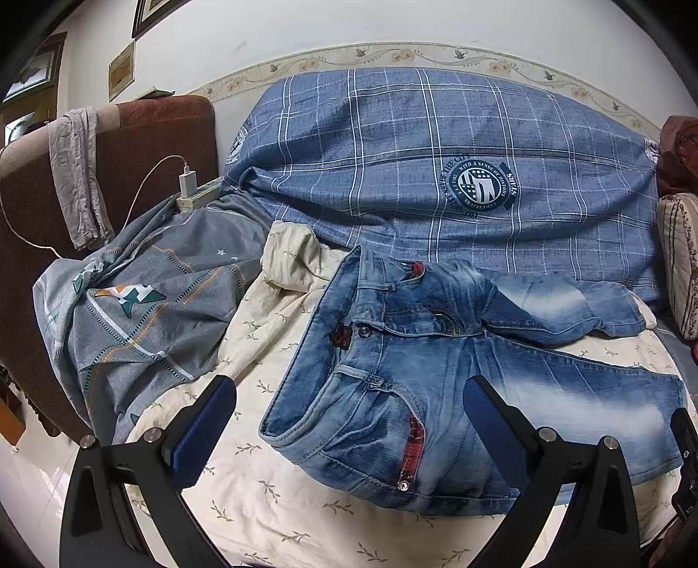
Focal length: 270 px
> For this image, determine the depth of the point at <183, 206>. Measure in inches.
roughly 19.2 inches
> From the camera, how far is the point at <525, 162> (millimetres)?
roughly 401 millimetres
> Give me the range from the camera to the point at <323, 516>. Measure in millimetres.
roughly 170 millimetres
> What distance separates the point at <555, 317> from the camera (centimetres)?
roughly 32.0 centimetres
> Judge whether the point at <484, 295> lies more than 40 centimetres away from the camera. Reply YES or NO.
NO
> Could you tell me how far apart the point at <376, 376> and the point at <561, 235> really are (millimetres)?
roughly 464 millimetres
